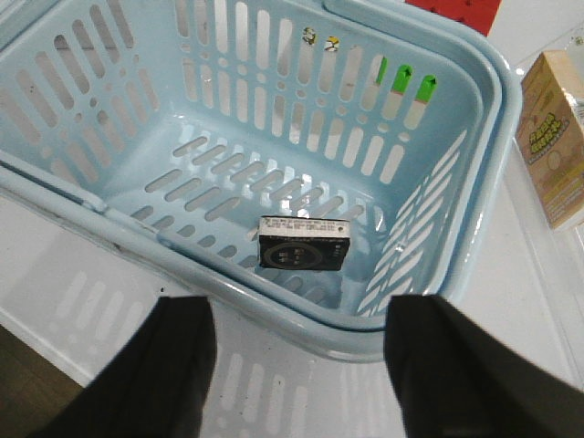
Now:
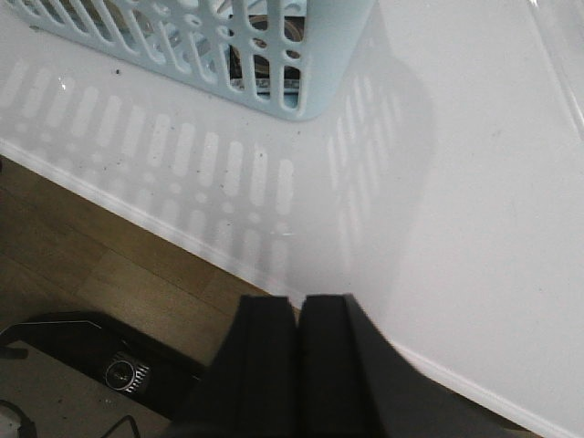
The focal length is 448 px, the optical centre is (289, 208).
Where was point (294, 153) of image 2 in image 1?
[309, 381]
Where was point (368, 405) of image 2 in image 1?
on the gripper
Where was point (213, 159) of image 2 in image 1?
[236, 382]
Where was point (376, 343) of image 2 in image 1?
on the gripper
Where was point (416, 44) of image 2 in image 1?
hidden
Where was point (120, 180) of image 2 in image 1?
hidden
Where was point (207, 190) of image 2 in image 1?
[227, 414]
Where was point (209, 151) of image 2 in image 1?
[233, 374]
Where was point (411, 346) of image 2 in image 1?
out of view
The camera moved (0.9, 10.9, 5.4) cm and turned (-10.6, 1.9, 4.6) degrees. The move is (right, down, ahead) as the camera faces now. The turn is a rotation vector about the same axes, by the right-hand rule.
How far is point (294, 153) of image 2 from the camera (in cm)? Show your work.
In image 1: (309, 381)
Lens distortion: small
With the camera's turn undone = (309, 381) rotated by (10.6, -1.9, -4.6) degrees = (303, 290)
Disparity in y = 290 − 153 = 137 px
Pixels from centre = 290 − 208 = 82 px
Depth = (focal length × move down − pixels from centre × move ahead) ÷ disparity = (448 × 10.9 − 82 × 5.4) ÷ 137 = (4883.2 − 442.8) ÷ 137 = 4440.4 ÷ 137 = 32.4 cm
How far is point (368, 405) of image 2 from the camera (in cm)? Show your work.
In image 1: it moves with the camera, so can't triangulate
Depth by eye ≈ 7.6 cm
